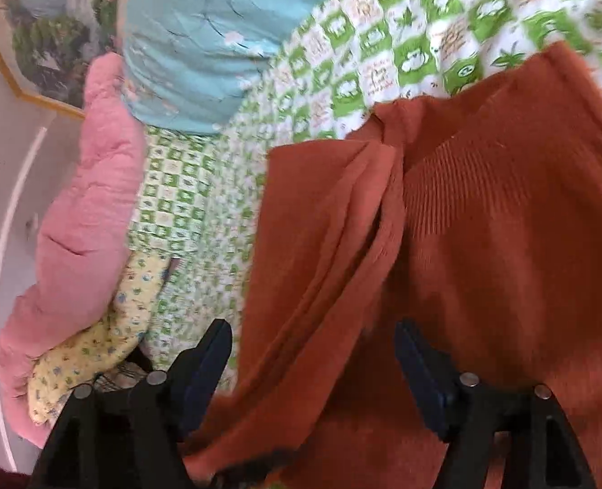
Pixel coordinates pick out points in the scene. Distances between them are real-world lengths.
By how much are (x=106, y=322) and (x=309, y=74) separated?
0.85m

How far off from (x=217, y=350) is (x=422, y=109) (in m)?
0.19

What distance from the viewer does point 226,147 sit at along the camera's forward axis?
582 mm

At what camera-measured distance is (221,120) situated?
586 mm

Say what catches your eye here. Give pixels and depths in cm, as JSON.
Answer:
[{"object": "pink cushion", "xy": [85, 206], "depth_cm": 61.0}, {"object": "sweater", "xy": [519, 233], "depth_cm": 8.7}, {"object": "yellow printed cloth", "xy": [103, 337], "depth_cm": 65.1}]

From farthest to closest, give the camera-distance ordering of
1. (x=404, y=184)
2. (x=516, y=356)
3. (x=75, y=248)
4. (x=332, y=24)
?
(x=75, y=248) → (x=332, y=24) → (x=404, y=184) → (x=516, y=356)

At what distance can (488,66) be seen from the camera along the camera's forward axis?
123mm

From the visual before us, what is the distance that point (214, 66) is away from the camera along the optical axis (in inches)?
15.92

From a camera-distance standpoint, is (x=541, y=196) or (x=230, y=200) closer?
(x=541, y=196)

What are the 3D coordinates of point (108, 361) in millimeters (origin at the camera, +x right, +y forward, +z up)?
(-570, 620, -339)

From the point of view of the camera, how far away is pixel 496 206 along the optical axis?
9.9 centimetres

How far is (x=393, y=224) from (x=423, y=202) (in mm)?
22

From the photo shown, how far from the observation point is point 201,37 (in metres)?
0.33

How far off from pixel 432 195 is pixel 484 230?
0.04 m

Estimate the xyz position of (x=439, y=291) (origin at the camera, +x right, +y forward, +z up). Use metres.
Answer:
(0.066, 0.120, -0.023)

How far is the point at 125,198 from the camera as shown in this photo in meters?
0.65

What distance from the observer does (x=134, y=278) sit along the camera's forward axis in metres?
0.71

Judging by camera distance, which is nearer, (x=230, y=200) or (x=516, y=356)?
(x=516, y=356)
